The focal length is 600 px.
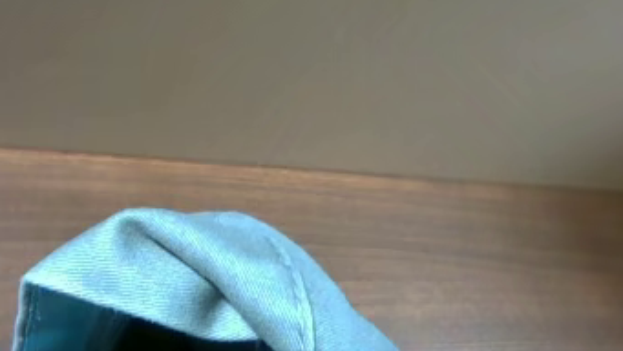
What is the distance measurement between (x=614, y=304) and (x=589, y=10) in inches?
15.72

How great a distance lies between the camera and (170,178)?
60.9 cm

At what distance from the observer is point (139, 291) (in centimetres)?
10.5

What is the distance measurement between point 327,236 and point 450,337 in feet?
0.538

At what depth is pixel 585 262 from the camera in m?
0.771

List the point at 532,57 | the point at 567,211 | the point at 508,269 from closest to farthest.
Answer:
the point at 532,57 → the point at 508,269 → the point at 567,211

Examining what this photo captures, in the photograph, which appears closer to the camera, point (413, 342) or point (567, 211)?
point (413, 342)

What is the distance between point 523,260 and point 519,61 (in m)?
0.270

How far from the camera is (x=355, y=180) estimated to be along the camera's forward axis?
2.304 ft

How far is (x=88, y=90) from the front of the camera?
1.680 ft

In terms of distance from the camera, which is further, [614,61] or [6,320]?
[614,61]

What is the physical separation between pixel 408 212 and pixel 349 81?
0.211 meters

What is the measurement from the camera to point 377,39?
518 mm

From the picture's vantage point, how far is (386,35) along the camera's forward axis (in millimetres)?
515

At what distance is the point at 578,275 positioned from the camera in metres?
0.751

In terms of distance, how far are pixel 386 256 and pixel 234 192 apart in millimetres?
179

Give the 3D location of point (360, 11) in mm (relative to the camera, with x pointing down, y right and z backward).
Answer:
(-136, 41, -486)

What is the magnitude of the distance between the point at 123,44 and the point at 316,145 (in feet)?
0.794

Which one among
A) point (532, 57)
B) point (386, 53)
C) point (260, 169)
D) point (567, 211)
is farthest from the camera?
point (567, 211)

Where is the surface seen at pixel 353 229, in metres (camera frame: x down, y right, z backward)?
(0.059, 0.046, -0.659)

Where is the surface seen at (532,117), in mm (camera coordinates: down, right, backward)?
(-66, 252, -671)

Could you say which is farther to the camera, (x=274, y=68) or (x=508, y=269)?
(x=508, y=269)

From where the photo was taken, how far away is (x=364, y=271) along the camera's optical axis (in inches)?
24.90
